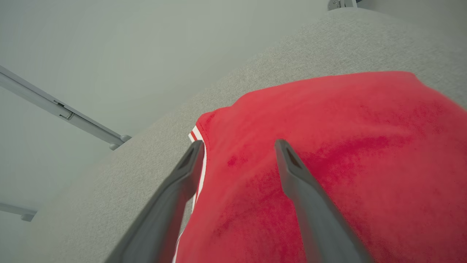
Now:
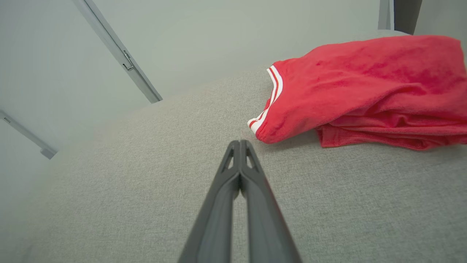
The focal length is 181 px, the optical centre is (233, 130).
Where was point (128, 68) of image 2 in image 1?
[67, 117]
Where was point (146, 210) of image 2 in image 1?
out of view
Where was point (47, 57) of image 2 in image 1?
out of view
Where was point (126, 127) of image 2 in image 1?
[65, 216]
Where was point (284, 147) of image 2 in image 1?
out of view
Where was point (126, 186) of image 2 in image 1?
out of view
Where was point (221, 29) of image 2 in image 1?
[152, 46]
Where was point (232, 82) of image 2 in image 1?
[164, 137]
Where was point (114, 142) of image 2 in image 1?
[54, 246]
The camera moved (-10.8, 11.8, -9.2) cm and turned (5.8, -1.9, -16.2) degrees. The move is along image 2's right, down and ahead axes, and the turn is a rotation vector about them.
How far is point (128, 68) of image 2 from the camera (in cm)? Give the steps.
In image 1: (67, 117)
Lens distortion: too large to triangulate
Depth ≈ 76.3 cm
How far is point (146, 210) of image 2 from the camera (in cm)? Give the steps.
In image 1: out of view, so can't triangulate
Depth ≈ 23.1 cm
